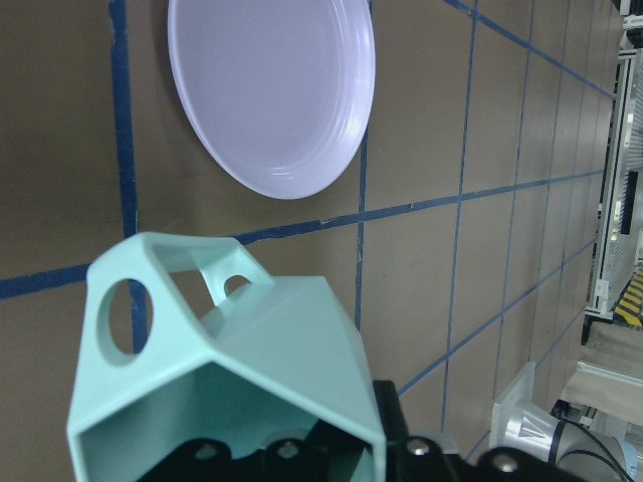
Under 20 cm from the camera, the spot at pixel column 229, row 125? no
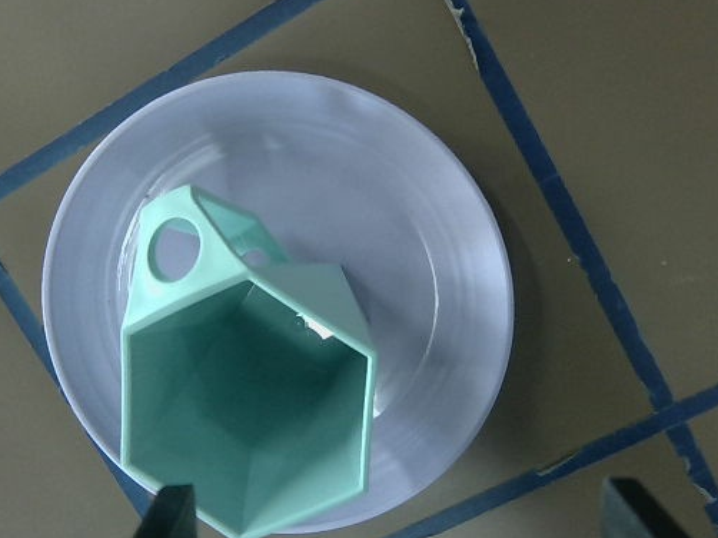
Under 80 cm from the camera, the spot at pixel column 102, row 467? yes
